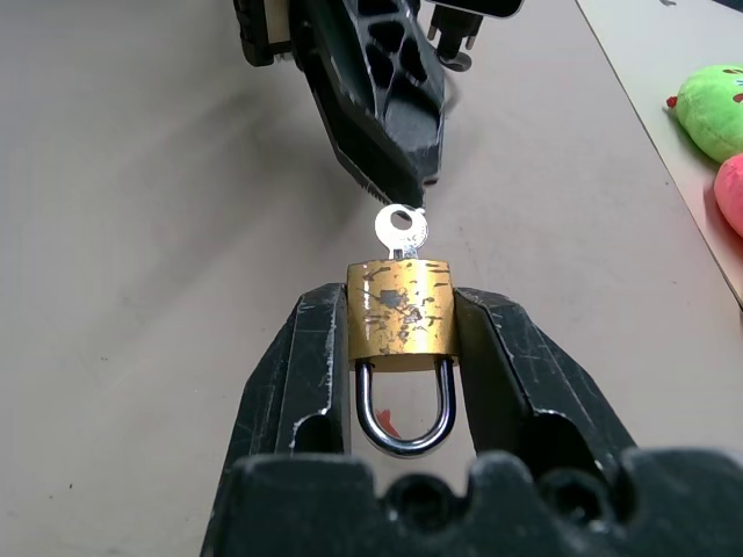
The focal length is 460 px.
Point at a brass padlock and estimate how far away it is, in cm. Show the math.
Position in the image: (401, 295)
Opposite edges: (399, 205), (405, 456)
Size in the image = √((405 − 399)² + (456 − 205)²) = 251 px
Real size ≈ 6.0 cm
Depth = focal length × real size ÷ size in the image = 460 × 6.0 ÷ 251 = 11.0 cm
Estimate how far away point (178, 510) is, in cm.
12.5
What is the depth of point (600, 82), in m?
0.321
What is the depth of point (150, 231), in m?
0.171
